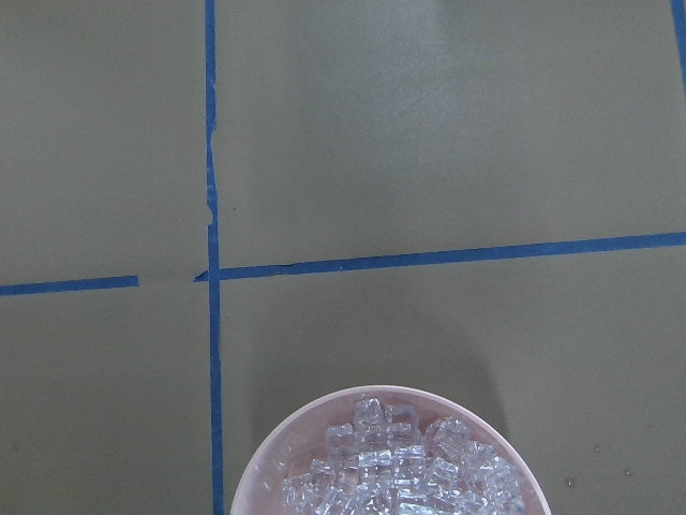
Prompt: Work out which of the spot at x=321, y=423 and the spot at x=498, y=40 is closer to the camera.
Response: spot at x=321, y=423

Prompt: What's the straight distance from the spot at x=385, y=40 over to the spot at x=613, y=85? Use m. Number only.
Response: 0.195

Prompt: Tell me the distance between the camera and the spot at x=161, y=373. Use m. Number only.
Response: 0.439

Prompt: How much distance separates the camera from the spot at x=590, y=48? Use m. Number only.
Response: 0.414

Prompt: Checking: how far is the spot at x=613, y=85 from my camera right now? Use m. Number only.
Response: 0.407

